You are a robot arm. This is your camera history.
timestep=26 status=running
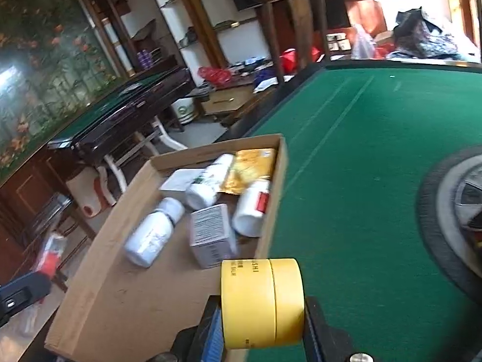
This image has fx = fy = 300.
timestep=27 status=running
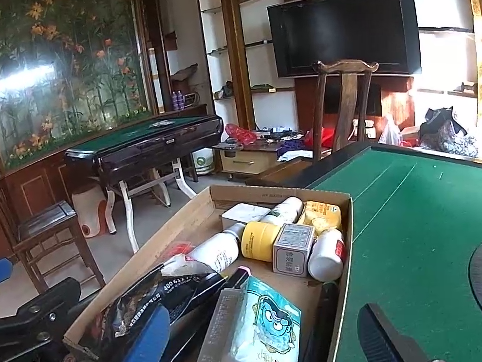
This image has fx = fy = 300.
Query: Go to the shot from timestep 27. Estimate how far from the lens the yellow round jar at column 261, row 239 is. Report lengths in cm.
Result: ~29.9 centimeters
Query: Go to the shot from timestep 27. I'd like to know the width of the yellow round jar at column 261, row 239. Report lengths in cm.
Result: ~3.3 centimeters
